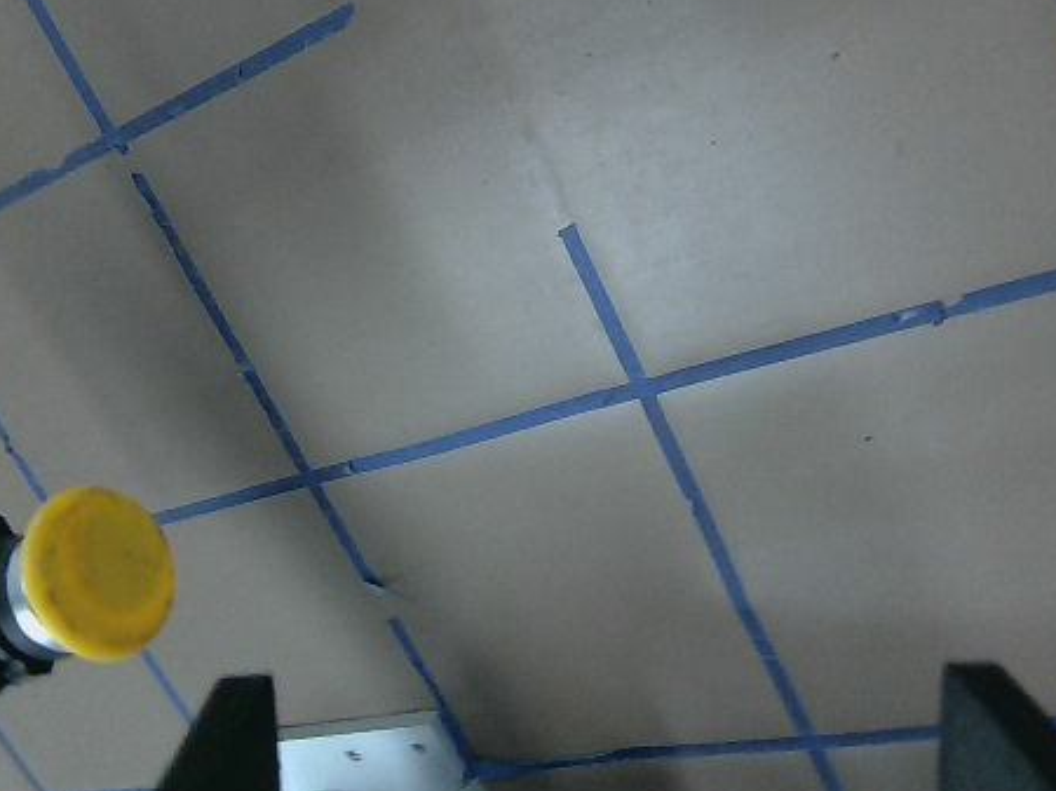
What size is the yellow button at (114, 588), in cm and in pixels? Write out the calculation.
Actual size ≈ 5.3 cm
Edge pixels: (37, 511), (157, 631)
Size in the image = sqrt((157 - 37)^2 + (631 - 511)^2) = 170 px
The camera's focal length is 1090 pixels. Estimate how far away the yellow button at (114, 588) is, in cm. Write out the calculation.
Depth = focal length * actual size / size in the image = 1090 * 5.3 / 170 = 34.0 cm
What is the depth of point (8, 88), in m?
0.65
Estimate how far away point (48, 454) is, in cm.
78.1
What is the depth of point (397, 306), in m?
0.62
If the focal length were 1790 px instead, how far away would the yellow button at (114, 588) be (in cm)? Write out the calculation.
Depth = focal length * actual size / size in the image = 1790 * 5.3 / 170 = 55.8 cm
